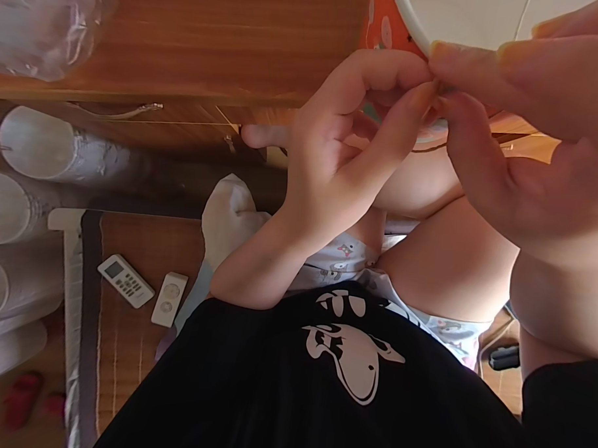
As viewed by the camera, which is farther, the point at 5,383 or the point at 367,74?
the point at 5,383

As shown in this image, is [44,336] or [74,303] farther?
[44,336]

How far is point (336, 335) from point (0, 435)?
146.7 cm

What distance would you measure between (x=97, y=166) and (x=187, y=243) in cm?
30.3

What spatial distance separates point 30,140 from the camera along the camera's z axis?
0.58 meters

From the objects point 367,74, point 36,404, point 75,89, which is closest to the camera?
point 367,74

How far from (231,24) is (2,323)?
0.91m

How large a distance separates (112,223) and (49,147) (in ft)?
0.92

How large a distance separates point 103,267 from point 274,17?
23.55 inches

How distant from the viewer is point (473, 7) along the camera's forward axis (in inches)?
7.61

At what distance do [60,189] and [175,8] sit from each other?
0.65 metres

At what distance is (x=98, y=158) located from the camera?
0.62 meters

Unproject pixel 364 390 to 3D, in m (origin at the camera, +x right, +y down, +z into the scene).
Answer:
(0.067, 0.173, 0.260)

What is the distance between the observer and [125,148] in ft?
2.36

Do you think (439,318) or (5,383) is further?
(5,383)

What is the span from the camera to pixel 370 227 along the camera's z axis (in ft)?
1.55

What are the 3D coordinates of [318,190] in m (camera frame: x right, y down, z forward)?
(0.012, -0.021, 0.152)

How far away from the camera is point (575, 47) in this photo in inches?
2.62

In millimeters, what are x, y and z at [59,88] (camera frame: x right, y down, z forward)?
(-236, -133, 247)

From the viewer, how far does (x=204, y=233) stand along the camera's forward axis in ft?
1.83

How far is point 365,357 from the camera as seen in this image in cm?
29.5

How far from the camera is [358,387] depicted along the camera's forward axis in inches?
10.26

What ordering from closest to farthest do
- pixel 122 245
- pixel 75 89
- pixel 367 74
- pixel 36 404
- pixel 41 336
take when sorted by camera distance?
1. pixel 367 74
2. pixel 75 89
3. pixel 122 245
4. pixel 41 336
5. pixel 36 404
